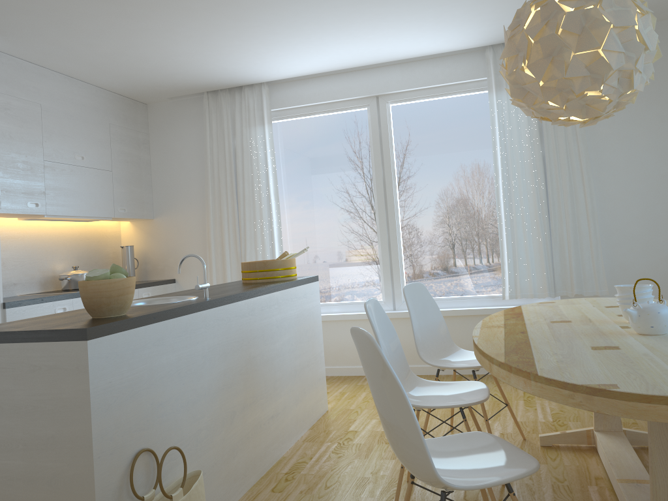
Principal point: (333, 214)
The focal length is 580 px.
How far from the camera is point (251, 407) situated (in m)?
2.92

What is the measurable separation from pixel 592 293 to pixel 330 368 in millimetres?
2274

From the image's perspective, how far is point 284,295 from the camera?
3.48m

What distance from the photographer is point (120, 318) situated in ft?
6.85

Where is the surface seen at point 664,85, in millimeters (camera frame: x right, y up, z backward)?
(2560, 999, -4473)

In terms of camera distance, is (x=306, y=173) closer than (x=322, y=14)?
No

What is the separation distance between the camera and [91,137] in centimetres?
493

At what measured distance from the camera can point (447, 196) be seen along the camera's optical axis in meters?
5.00

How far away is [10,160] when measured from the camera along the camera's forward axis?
4.09 metres

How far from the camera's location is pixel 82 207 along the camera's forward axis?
4752 millimetres

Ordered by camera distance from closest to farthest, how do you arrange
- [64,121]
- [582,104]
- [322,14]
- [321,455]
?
1. [582,104]
2. [321,455]
3. [322,14]
4. [64,121]

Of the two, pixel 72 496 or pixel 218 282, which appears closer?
pixel 72 496

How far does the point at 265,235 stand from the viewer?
5265mm

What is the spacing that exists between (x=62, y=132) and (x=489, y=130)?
11.5ft

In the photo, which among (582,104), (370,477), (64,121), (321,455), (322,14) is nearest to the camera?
(582,104)

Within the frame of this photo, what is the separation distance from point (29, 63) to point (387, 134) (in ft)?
9.55

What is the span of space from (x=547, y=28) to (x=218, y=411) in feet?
7.05

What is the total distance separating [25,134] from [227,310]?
2529mm

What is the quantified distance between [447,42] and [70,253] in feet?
12.2

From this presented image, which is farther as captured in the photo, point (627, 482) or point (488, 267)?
point (488, 267)

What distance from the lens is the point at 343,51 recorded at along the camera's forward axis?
465 centimetres

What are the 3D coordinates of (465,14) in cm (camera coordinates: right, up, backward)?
(93, 140, -406)

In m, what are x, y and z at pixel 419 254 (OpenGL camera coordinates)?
(0.75, -0.35, -5.06)
